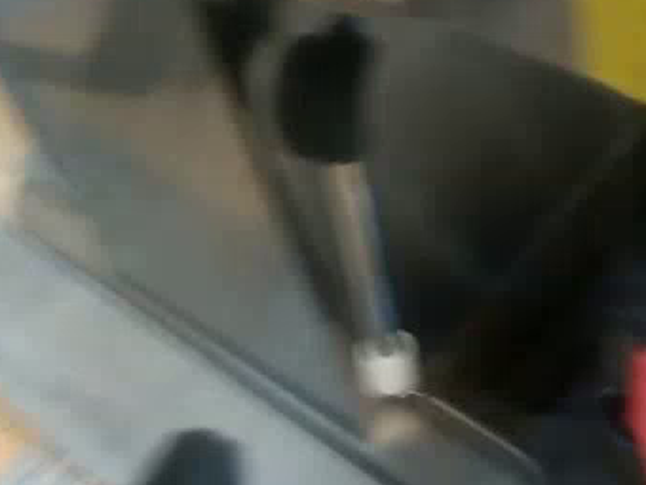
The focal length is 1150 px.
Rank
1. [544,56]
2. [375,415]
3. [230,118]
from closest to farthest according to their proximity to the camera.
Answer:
[544,56] < [230,118] < [375,415]

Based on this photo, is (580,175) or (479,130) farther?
(580,175)

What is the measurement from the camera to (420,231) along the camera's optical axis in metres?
0.31

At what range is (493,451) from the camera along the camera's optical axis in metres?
0.33

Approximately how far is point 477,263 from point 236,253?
0.07 meters

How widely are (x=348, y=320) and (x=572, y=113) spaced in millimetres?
102

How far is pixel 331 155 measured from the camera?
0.858 ft

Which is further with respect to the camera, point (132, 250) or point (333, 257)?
point (132, 250)

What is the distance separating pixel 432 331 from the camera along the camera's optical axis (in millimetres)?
340

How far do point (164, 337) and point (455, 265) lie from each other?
10.4cm

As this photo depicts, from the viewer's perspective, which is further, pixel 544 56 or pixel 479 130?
pixel 479 130

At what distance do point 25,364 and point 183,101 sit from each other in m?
0.14

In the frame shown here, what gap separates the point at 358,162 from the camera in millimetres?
265

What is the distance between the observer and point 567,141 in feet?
1.18

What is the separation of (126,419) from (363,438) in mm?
77

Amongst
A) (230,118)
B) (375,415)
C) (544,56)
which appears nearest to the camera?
(544,56)

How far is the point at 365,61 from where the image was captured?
24.4cm

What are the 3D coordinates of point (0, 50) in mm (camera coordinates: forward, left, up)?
(353, 97, 58)

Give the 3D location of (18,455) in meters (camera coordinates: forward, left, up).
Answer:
(0.382, 0.100, -0.070)

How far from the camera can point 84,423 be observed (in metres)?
0.37

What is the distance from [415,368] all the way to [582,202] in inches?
3.17

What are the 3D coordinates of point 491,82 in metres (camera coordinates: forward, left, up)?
(0.306, -0.045, 0.043)

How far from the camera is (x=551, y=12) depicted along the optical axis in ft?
0.56
